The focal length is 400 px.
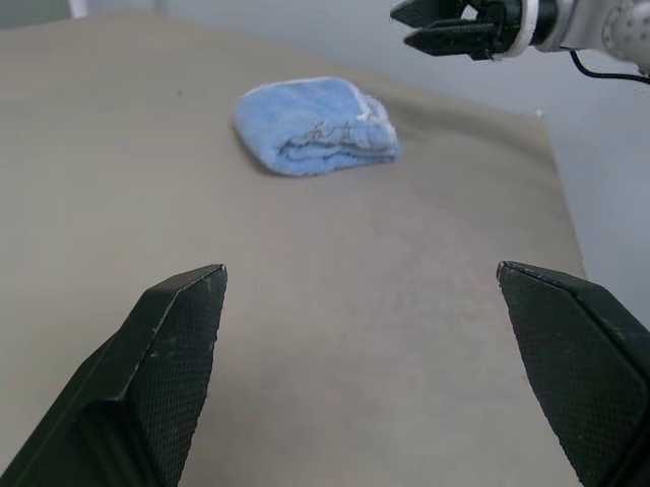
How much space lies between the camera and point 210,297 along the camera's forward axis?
92 mm

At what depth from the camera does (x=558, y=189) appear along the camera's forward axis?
417mm

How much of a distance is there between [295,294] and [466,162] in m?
0.276

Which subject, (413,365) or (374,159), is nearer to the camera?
(413,365)

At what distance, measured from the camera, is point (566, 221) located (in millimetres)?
369

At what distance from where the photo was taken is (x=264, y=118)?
1.188ft

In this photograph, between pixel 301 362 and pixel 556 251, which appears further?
pixel 556 251

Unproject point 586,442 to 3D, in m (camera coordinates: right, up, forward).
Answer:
(0.045, -0.034, 0.069)

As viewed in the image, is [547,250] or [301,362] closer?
[301,362]

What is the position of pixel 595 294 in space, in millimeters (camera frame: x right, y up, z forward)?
(50, -9, 73)

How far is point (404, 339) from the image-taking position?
0.230m

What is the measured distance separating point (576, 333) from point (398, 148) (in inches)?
13.74

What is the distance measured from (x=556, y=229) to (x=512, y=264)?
30.2 centimetres

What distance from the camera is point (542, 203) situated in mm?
386

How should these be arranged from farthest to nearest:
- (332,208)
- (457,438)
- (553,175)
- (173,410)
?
(553,175) > (332,208) > (457,438) > (173,410)

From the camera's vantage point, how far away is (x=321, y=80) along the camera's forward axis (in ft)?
1.375

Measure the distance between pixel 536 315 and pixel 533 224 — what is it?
304mm

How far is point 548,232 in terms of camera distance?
1.141 ft

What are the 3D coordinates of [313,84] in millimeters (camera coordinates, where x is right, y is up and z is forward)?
(-12, 165, 410)

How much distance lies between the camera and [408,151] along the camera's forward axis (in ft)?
1.388

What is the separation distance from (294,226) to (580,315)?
0.234 meters

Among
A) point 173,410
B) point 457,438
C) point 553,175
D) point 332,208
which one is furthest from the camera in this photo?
point 553,175

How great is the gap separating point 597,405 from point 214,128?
39.3 centimetres
